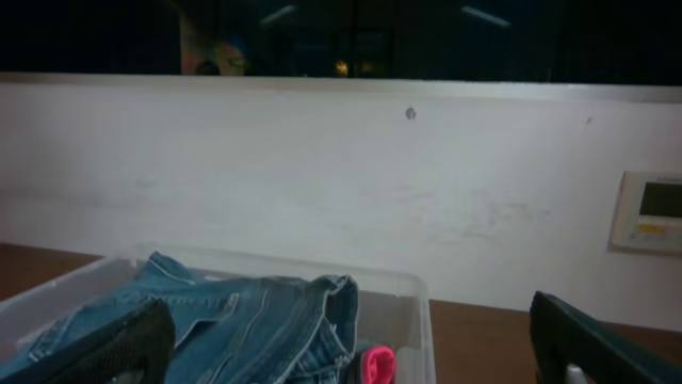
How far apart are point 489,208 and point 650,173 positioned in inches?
9.54

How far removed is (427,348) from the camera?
11.13 inches

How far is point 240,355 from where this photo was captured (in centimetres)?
29.5

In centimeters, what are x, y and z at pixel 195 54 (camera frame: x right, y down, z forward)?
(-28.6, -27.2, 69.0)

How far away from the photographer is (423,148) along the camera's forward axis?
60.1cm

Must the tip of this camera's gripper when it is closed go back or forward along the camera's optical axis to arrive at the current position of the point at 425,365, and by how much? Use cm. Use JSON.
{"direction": "forward", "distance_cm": 16.5}

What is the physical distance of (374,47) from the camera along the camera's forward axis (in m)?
0.63

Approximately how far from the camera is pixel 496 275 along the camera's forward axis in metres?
0.62

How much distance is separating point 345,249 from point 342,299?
0.27 meters

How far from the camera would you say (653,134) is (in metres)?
0.53

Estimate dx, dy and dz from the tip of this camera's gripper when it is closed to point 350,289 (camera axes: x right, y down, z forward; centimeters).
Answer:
(1.4, 7.9, 30.5)

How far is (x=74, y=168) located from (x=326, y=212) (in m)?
0.56

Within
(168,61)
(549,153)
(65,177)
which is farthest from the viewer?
(65,177)

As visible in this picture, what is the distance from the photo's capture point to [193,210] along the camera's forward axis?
70.7 cm

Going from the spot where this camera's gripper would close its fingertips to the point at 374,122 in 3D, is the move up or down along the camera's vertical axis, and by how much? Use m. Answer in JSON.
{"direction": "up", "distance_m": 0.155}

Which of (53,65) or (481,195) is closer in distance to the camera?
(481,195)

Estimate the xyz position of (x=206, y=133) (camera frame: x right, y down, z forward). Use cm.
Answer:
(-25.6, -11.1, 67.0)

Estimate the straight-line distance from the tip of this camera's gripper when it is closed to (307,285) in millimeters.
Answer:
314

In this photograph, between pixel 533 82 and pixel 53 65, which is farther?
pixel 53 65

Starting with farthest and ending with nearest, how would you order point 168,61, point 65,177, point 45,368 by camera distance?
point 65,177
point 168,61
point 45,368

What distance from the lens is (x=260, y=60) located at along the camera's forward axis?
670mm

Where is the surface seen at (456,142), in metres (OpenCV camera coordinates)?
(0.202, -0.083, 0.589)

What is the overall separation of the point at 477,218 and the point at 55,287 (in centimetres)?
59.6

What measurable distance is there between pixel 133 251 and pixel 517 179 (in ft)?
1.96

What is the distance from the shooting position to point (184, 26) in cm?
68.3

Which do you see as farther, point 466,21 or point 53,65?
point 53,65

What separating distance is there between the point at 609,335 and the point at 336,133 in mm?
573
